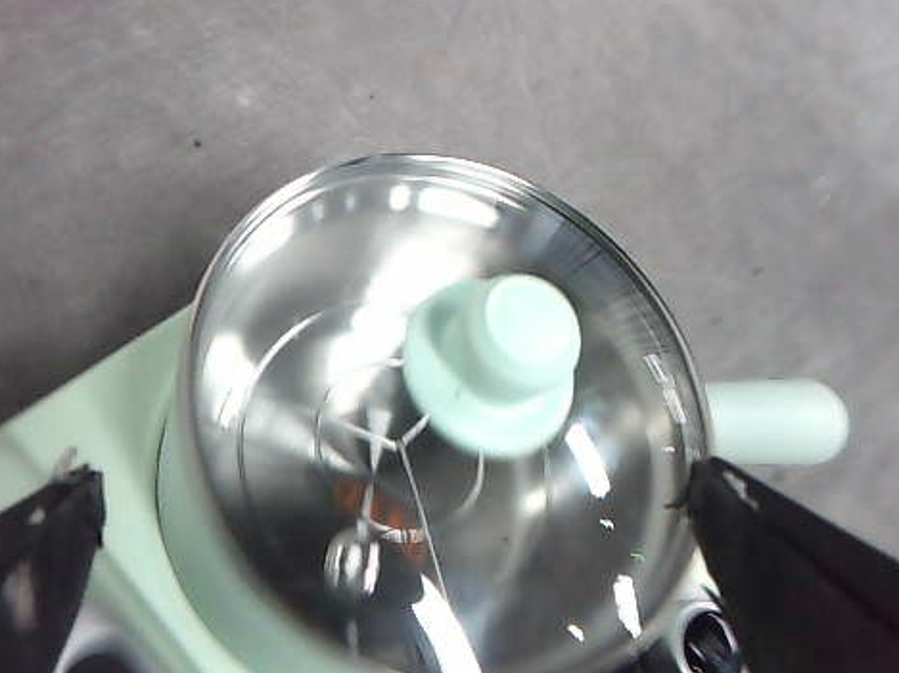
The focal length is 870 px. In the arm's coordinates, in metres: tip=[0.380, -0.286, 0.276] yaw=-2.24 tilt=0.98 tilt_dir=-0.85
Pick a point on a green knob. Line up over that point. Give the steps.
Green knob: at (499, 363)
Going straight down, the gripper lands at: (291, 647)
Error right in the image ≈ 0.041 m
Error up in the image ≈ 0.058 m
Image right, in the arm's axes = (cos(yaw), sin(yaw)) = (cos(-2.24), sin(-2.24)) = (-0.620, -0.784)
Image up, in the arm's axes = (-sin(yaw), cos(yaw)) = (0.784, -0.620)
Move = error right × image right + error up × image up = 0.041 × (-0.620, -0.784) + 0.058 × (0.784, -0.620) = (0.020, -0.068) m
Target = tip + move = (0.380, -0.286) + (0.020, -0.068) = (0.400, -0.354) m
Distance to move = √(0.020² + (-0.068)²) = 0.071 m
Lined up to begin with (within 0.02 m)? 0.071 ≥ 0.02, so no
